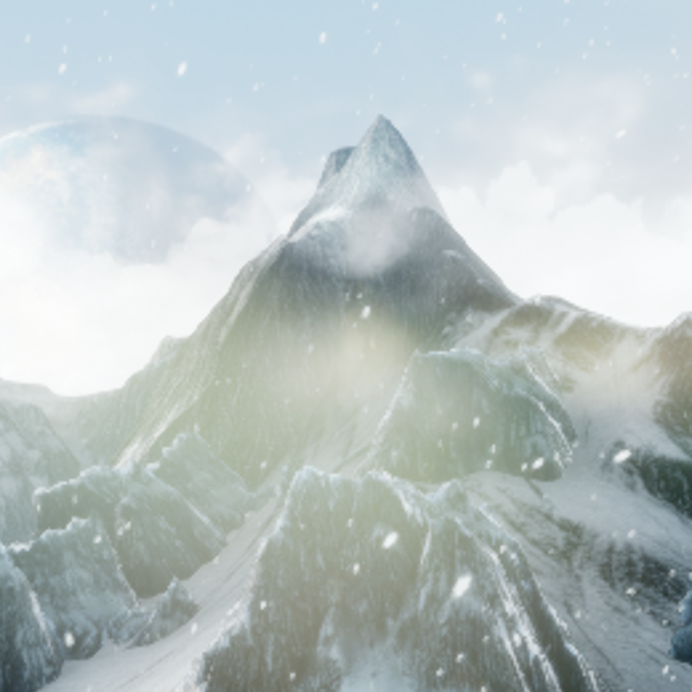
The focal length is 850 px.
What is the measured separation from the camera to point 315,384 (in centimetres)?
3929

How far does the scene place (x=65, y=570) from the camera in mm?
27257

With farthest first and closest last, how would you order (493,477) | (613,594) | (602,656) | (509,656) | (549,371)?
(549,371) > (493,477) > (613,594) > (602,656) > (509,656)

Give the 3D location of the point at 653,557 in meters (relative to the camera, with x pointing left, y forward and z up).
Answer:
(-6.89, 18.03, -4.77)

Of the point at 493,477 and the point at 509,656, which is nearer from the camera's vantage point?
the point at 509,656

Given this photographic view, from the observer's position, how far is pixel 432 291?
41.2 metres

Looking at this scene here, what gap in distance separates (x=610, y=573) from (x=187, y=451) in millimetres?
21365

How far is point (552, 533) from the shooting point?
63.6 feet

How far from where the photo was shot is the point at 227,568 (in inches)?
1122

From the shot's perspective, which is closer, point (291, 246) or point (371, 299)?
point (371, 299)

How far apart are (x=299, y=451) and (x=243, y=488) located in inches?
106

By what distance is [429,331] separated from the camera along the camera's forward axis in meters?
38.9

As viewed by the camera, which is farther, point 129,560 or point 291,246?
point 291,246

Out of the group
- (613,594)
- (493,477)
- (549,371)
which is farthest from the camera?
(549,371)

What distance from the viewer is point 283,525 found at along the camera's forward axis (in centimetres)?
1686

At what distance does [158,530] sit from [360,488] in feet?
47.6

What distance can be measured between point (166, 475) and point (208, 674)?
20.4 m

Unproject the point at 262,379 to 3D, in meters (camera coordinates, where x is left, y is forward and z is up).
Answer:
(3.53, 40.02, -1.63)

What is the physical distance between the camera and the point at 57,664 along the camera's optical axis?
77.0 feet

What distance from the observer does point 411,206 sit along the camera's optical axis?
166ft

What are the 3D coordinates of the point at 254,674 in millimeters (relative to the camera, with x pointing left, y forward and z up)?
(1392, 14092, -5366)

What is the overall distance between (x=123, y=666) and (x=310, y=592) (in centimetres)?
875

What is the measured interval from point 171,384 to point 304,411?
872 centimetres
